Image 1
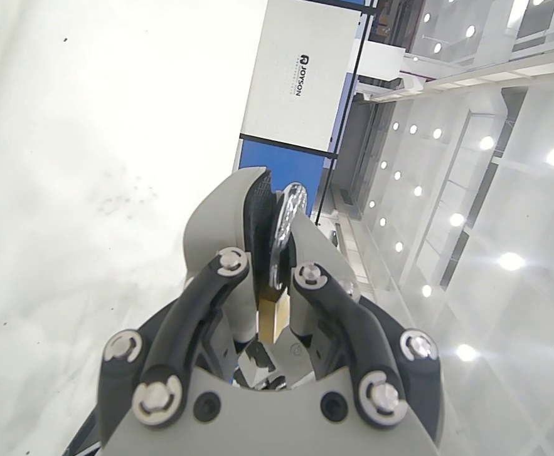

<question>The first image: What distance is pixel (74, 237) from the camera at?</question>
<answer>0.2 metres.</answer>
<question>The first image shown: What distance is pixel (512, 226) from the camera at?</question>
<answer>8.1 metres.</answer>
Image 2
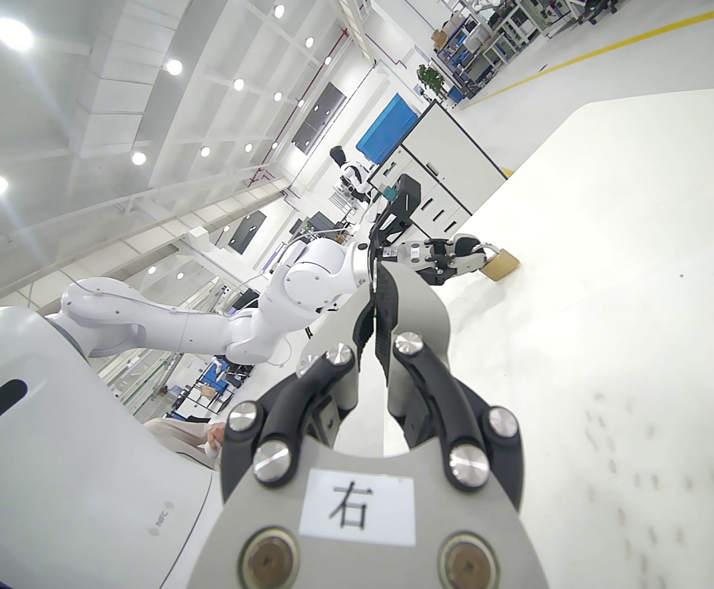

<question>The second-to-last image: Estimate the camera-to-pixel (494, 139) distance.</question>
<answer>8.8 metres.</answer>
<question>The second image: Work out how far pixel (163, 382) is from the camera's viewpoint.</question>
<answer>4.6 metres.</answer>
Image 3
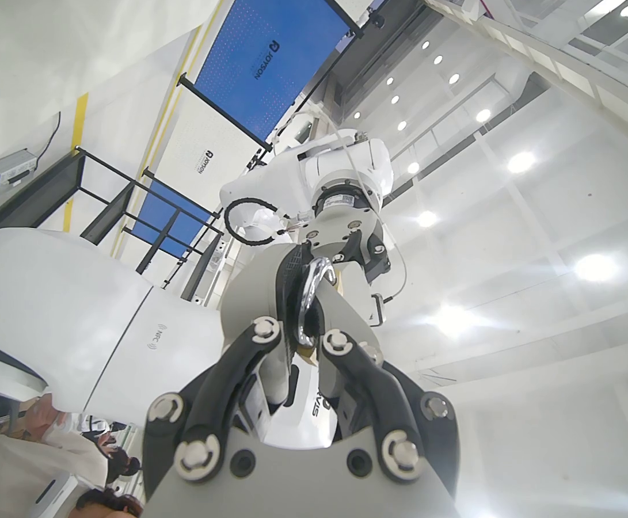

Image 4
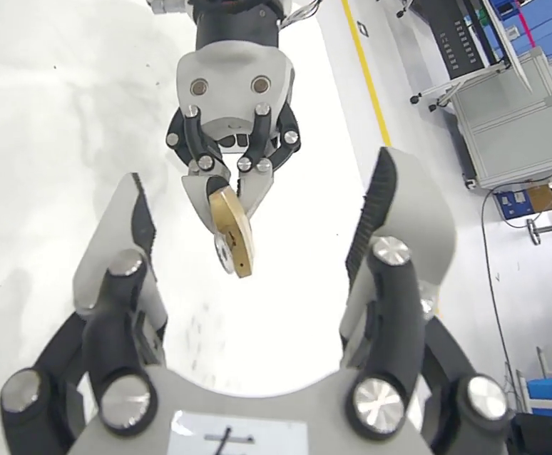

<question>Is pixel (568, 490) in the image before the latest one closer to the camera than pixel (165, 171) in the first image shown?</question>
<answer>No.</answer>
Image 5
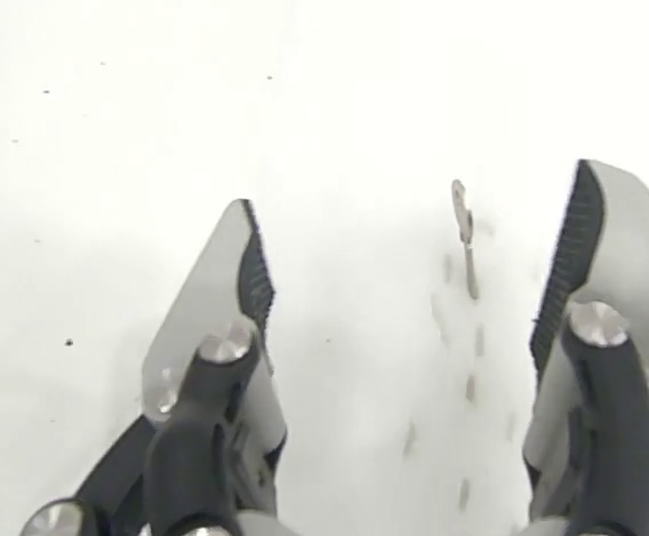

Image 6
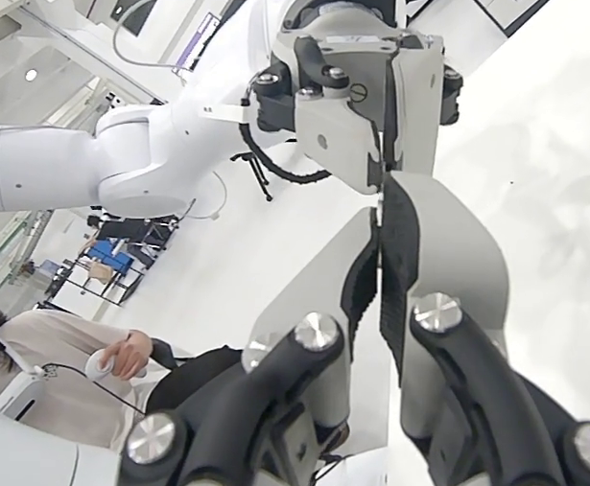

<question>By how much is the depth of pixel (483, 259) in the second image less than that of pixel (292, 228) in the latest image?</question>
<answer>3.1 metres.</answer>
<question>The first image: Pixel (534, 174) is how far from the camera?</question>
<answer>7.6 metres.</answer>
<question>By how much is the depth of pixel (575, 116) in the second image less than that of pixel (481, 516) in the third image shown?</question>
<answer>5.0 metres.</answer>
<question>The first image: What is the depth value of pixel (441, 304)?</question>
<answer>9.5 metres.</answer>
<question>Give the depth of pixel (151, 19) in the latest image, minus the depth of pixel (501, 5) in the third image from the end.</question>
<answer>3.2 metres.</answer>
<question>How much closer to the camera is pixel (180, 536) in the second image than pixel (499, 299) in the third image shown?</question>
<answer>6.7 metres.</answer>
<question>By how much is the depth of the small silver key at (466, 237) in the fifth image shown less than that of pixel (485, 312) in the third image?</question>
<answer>7.0 metres.</answer>
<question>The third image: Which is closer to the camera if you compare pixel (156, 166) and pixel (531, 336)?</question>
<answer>Pixel (156, 166).</answer>
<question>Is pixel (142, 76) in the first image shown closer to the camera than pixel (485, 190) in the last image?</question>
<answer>Yes.</answer>
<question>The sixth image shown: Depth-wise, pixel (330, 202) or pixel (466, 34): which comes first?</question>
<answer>Pixel (466, 34).</answer>
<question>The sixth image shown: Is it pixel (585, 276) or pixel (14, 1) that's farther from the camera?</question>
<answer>Pixel (14, 1).</answer>
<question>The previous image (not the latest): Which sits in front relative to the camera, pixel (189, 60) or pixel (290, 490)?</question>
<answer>Pixel (290, 490).</answer>
